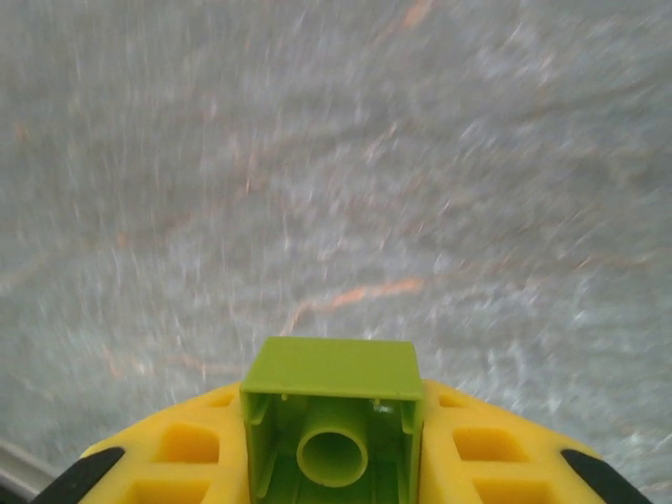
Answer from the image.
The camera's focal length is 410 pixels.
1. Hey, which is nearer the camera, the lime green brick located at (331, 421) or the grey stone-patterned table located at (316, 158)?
Of the lime green brick located at (331, 421) and the grey stone-patterned table located at (316, 158), the camera is closer to the lime green brick.
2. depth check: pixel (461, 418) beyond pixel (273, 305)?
Nope
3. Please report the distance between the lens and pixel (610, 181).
Pixel (610, 181) has a depth from the camera of 20.5 centimeters.
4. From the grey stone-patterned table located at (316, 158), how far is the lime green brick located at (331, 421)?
distance from the grey stone-patterned table located at (316, 158) to the lime green brick located at (331, 421) is roughly 21.2 centimeters
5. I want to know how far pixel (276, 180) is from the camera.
The range from the camera to pixel (276, 180) is 27.7 centimeters.
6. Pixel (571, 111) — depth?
As far as I can tell, pixel (571, 111) is 21.5 centimeters from the camera.
